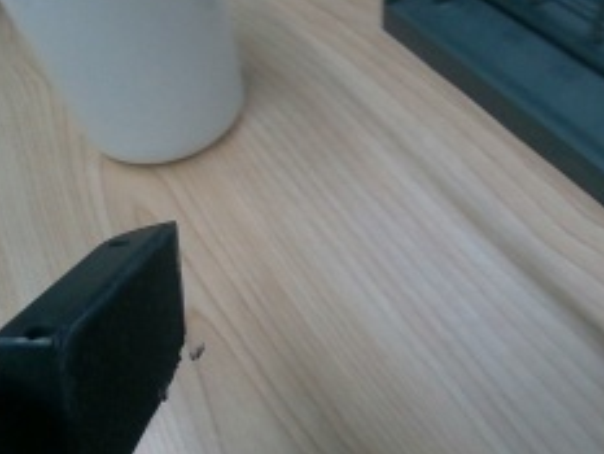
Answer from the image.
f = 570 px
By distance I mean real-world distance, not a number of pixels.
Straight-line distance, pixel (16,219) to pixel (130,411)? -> Around 6.2in.
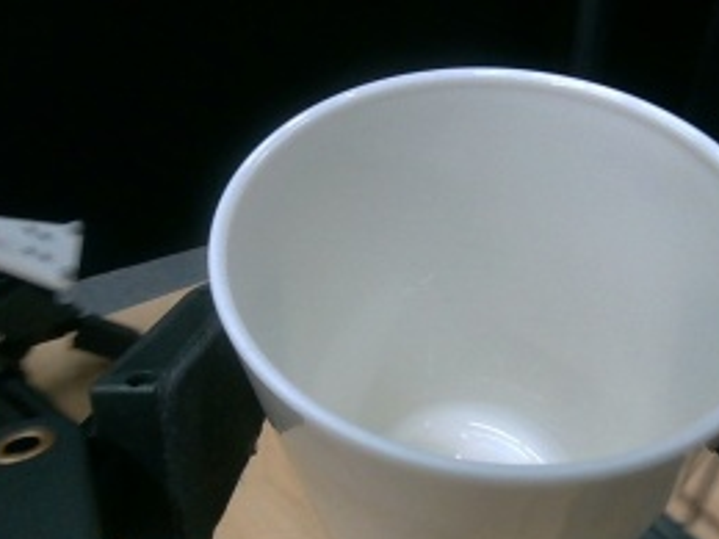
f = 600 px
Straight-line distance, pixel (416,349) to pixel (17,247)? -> Around 9.1in.
